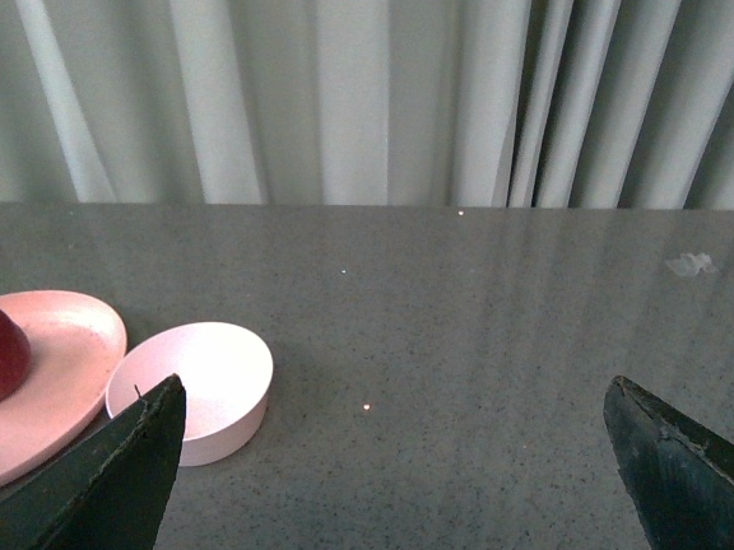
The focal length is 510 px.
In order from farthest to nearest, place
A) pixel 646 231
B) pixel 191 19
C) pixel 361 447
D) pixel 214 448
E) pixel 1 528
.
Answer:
pixel 646 231, pixel 191 19, pixel 361 447, pixel 214 448, pixel 1 528

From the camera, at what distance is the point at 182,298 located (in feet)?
1.725

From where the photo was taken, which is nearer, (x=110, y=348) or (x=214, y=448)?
(x=214, y=448)

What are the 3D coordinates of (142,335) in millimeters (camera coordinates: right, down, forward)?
(-214, 58, 475)

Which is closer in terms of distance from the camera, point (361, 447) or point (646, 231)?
point (361, 447)

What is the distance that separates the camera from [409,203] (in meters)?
0.712

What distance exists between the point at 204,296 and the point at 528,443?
344 mm

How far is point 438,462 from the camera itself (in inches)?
14.28

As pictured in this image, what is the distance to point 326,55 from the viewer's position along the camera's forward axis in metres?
0.594

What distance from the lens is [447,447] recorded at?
1.225 feet

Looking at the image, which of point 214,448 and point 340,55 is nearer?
point 214,448

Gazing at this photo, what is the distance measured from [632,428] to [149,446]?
0.279ft

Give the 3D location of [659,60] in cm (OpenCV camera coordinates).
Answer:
(32.9, -24.2, 57.6)

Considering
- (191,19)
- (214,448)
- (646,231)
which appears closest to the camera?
(214,448)

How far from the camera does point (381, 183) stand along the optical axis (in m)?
0.680

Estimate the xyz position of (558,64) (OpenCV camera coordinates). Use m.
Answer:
(0.219, -0.242, 0.585)

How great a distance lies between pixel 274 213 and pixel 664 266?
49.0 centimetres

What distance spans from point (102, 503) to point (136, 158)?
71.3 cm

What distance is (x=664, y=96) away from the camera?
2.048 feet

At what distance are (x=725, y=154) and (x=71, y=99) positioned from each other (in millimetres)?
850

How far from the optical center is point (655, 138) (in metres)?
0.655

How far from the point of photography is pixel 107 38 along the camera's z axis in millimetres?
606

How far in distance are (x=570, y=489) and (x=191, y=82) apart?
1.967ft
